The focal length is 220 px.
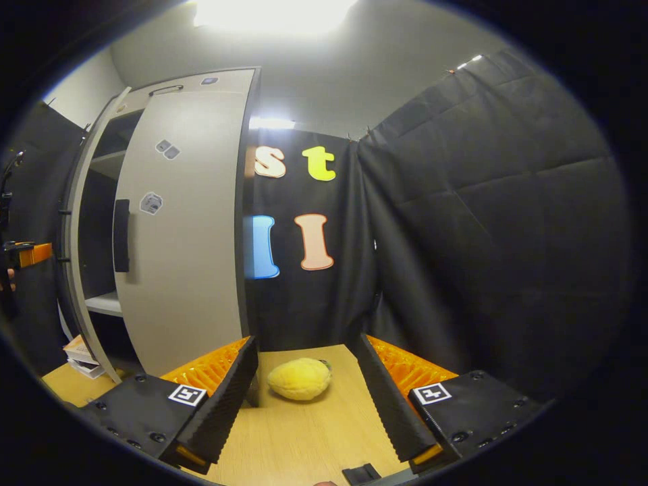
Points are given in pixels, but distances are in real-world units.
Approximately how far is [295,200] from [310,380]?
87.5cm

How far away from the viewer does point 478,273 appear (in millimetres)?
575

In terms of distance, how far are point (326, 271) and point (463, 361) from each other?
2.560 ft

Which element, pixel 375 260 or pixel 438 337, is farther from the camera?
pixel 375 260

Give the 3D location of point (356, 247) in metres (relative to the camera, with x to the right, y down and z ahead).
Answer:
(0.165, 0.025, 1.093)

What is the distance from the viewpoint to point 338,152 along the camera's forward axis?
119.5 centimetres

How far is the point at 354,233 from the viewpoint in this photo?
110.5 centimetres

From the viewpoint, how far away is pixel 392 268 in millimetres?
985

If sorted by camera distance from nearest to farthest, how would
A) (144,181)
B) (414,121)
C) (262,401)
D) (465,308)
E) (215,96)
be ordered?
(144,181), (215,96), (262,401), (465,308), (414,121)

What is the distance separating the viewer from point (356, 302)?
1.042 m

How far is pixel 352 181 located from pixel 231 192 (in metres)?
0.907

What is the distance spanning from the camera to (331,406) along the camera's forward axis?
47.3 centimetres

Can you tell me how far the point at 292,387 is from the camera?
1.599 feet

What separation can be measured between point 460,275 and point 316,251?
0.650m

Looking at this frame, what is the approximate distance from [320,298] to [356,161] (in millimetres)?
909

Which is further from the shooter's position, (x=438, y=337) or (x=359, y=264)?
(x=359, y=264)

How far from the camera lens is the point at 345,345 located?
99.9cm

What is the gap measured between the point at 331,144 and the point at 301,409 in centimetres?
144.3

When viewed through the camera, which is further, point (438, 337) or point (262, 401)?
point (438, 337)

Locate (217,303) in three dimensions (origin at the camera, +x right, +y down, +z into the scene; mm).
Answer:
(-201, 131, 361)

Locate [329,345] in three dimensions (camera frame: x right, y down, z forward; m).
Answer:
(0.039, 0.587, 0.983)

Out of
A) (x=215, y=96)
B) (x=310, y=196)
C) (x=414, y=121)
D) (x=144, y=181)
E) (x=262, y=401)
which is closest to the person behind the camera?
(x=144, y=181)

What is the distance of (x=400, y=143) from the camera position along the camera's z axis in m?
0.884
